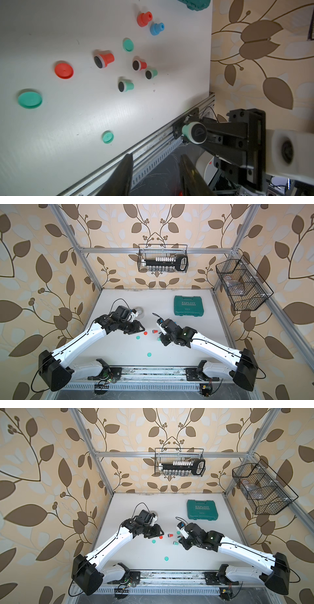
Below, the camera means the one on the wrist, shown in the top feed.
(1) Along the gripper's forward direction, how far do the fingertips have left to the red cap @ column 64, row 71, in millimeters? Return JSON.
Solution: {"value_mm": 135}
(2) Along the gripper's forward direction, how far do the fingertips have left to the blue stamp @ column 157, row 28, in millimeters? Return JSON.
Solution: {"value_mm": 275}
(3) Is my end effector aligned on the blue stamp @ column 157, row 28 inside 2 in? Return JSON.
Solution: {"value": false}
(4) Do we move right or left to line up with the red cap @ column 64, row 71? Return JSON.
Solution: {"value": "left"}
